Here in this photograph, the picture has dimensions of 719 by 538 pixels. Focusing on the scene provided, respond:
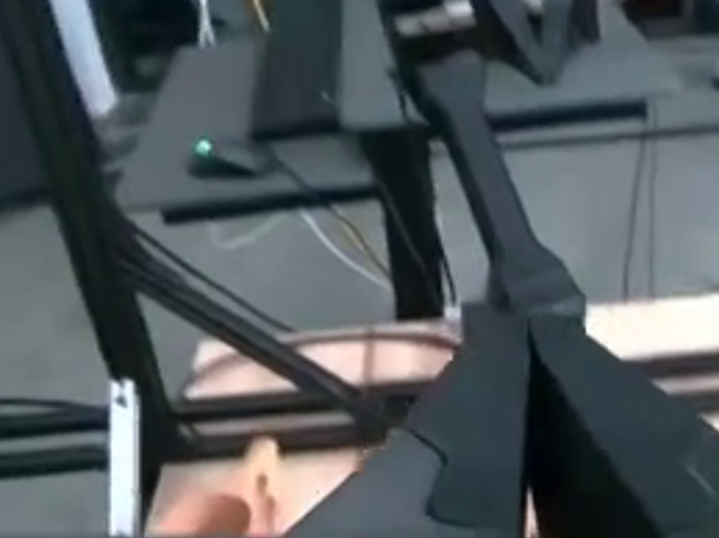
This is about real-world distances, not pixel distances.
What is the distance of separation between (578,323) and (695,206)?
2.11 metres

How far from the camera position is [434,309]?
1.29 m

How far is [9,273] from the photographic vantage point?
298.5cm

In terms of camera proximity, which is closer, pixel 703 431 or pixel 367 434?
pixel 703 431

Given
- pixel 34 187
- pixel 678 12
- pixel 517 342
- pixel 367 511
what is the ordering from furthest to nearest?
pixel 34 187, pixel 678 12, pixel 517 342, pixel 367 511

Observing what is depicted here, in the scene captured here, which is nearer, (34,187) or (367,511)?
(367,511)

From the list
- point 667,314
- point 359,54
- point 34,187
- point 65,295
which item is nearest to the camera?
point 667,314

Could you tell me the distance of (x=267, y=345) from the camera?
0.85 m

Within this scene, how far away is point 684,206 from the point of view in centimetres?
274.1

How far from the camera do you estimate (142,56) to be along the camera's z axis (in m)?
3.78

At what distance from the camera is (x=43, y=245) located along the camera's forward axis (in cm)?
311.9

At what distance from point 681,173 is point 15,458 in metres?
2.48

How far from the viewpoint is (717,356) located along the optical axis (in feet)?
2.92

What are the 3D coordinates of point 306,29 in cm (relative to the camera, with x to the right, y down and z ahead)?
(-9.4, -44.3, 164.8)

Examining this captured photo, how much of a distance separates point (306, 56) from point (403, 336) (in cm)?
69.8

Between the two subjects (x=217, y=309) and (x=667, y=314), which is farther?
(x=667, y=314)

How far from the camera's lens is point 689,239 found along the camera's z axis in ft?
8.50

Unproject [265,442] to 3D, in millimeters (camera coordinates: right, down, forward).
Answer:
(-81, 152, 826)

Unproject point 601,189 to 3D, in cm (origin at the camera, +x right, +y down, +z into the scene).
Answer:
(79.3, -26.0, 288.4)

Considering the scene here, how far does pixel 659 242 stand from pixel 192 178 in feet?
5.65

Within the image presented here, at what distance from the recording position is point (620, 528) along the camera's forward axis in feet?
0.22

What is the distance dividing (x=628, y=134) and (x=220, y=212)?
2.30m

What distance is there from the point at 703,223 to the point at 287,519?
216.4cm
